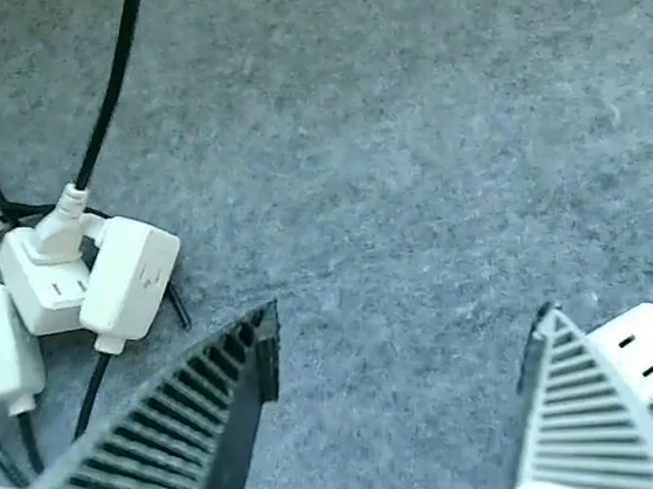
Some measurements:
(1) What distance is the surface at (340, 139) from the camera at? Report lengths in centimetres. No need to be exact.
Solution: I'd estimate 29 centimetres.
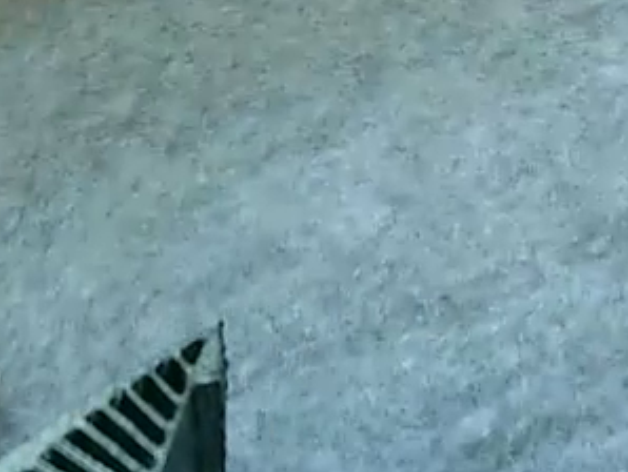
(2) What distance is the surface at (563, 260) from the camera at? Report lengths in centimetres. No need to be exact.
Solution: I'd estimate 23 centimetres.
